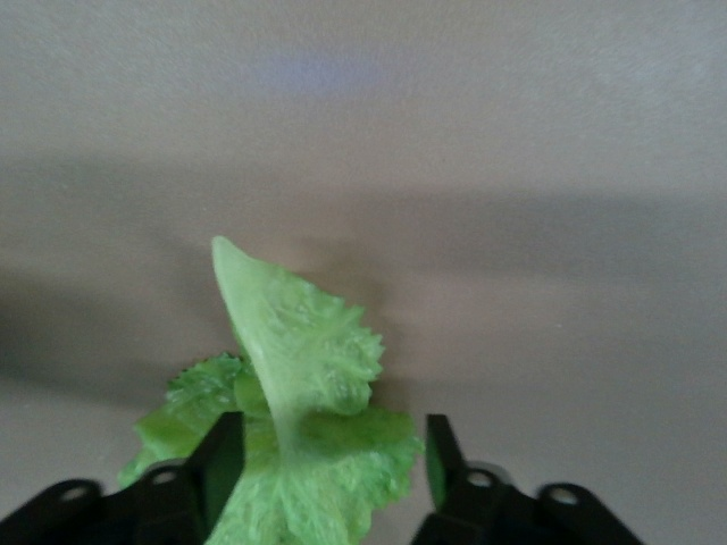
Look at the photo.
Question: Any idea how far pixel (x=446, y=446) is from the lettuce at pixel (x=301, y=432)?
Answer: 5.2 cm

Question: Determine the distance from pixel (x=98, y=527) to pixel (x=536, y=504).
Answer: 10.4 cm

Question: Estimate the distance between the camera and pixel (x=98, y=527).
Answer: 10.2 cm

Question: How far off is pixel (x=446, y=446) from whoever took this picture?
Answer: 13.0 cm

Question: What distance is there between pixel (x=661, y=167) and pixel (x=409, y=512)?
Answer: 18.1 cm

Question: Depth check: is pixel (x=536, y=504) in front of pixel (x=661, y=167) from the camera's point of view? True or false?
Answer: true

